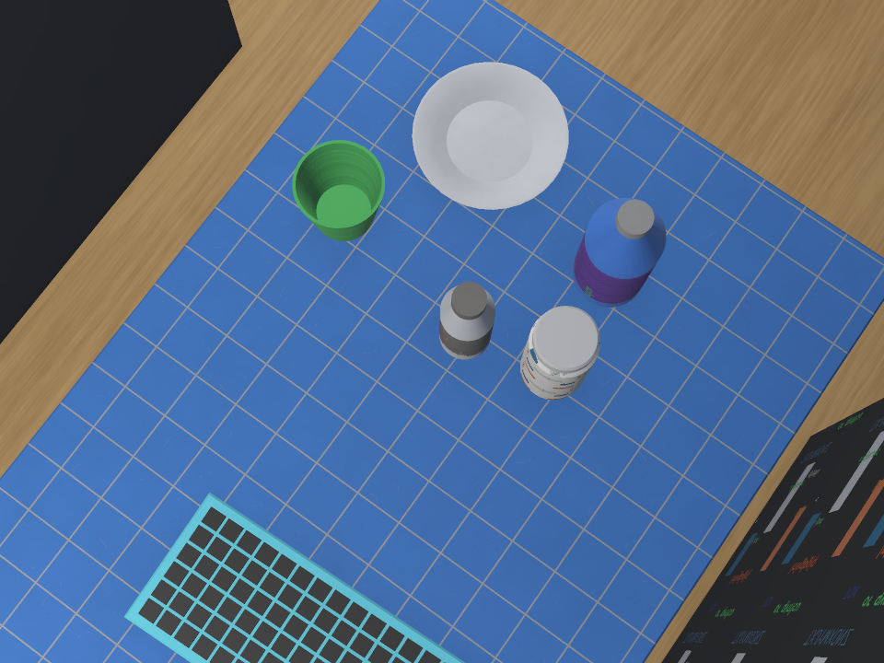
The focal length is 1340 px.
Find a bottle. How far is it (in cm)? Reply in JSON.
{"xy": [466, 320], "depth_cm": 113.4}
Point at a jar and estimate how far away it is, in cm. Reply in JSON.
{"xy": [560, 352], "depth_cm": 111.1}
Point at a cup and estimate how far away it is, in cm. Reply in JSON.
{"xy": [339, 188], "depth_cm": 127.6}
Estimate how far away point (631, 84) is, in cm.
203.3
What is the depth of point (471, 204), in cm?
125.6
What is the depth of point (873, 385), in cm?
193.4
